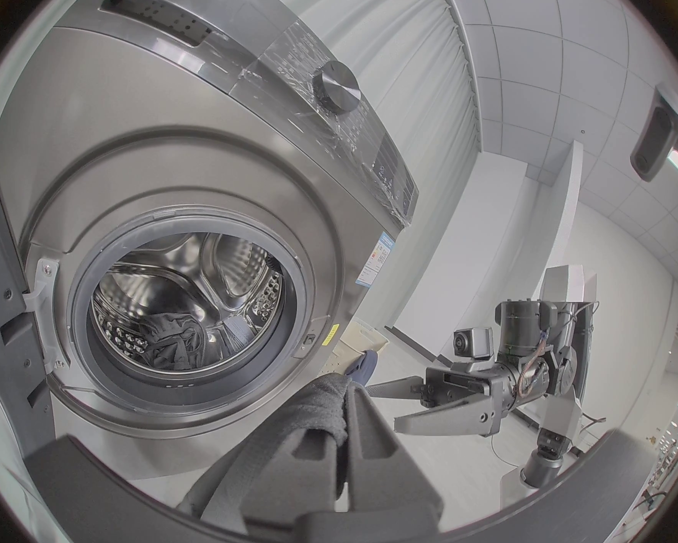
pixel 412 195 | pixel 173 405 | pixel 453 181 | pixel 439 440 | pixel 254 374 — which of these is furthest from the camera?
pixel 453 181

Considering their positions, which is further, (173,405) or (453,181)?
(453,181)

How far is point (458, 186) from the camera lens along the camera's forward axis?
7.023ft

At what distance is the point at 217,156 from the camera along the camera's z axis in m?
0.147

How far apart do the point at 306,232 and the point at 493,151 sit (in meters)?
3.404

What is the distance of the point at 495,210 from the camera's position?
2.113 metres

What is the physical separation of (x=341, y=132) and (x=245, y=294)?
52.6cm

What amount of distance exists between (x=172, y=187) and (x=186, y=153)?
0.031 meters

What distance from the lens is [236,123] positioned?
13.5 centimetres

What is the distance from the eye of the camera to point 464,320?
7.182 feet

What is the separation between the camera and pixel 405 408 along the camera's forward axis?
103.1cm

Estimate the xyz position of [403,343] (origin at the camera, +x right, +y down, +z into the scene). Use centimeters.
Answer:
(82.8, 91.1, 237.9)

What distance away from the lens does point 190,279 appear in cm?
41.7

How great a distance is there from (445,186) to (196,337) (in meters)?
2.271

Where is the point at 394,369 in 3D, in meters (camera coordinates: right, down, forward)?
(0.466, 0.814, 1.519)

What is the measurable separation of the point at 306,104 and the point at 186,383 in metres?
0.448

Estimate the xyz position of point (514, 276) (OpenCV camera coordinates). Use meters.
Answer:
(2.256, 0.045, 2.036)

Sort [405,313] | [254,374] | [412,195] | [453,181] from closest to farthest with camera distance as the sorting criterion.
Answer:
1. [254,374]
2. [412,195]
3. [453,181]
4. [405,313]

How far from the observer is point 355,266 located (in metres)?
0.351

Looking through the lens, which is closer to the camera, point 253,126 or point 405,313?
point 253,126

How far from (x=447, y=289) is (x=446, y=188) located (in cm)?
119.1

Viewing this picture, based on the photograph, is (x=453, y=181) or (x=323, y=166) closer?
(x=323, y=166)

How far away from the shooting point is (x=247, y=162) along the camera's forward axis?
6.56 inches
